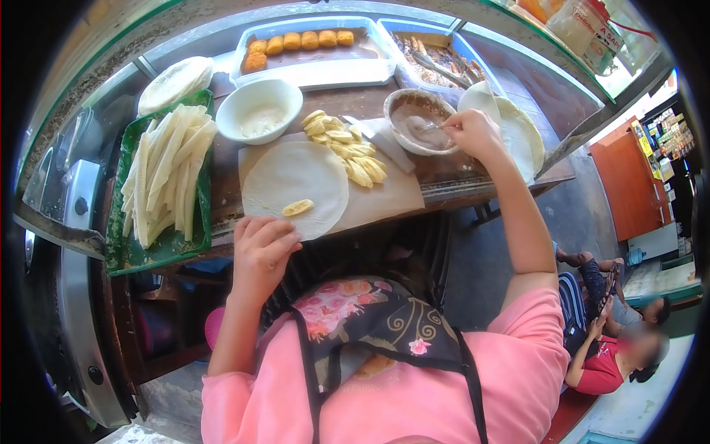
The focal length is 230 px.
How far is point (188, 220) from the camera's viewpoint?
0.282 metres

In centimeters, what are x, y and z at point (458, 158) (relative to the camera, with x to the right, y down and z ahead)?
(20.4, -14.5, 43.8)

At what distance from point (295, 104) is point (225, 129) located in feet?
0.440

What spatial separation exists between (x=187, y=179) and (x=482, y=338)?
46.7 cm

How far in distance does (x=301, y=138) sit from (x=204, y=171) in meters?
0.181

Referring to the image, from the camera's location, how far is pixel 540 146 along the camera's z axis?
37.9 cm

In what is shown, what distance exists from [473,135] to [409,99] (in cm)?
17.5

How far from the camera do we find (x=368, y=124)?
40.3cm

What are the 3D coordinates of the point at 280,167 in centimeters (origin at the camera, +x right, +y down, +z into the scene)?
(-13.5, -9.7, 35.2)

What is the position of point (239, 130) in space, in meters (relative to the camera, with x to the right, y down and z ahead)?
(-0.228, -0.178, 0.352)

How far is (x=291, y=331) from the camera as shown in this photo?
26.9 cm

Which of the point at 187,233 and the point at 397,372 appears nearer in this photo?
the point at 397,372

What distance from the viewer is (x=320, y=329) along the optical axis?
0.885 ft

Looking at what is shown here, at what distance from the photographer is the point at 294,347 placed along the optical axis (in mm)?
240

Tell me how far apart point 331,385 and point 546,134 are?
102.4 cm

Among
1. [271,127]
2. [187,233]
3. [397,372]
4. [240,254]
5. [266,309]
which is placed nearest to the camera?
[397,372]

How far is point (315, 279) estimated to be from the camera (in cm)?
50.9

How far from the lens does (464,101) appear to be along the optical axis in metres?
0.364

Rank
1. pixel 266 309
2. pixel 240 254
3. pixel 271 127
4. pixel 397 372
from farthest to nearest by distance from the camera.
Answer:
pixel 266 309 → pixel 271 127 → pixel 240 254 → pixel 397 372

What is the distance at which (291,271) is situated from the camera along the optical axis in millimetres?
502

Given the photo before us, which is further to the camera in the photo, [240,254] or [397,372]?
[240,254]

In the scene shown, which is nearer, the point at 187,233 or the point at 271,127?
the point at 187,233

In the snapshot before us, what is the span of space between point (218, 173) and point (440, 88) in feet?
1.609
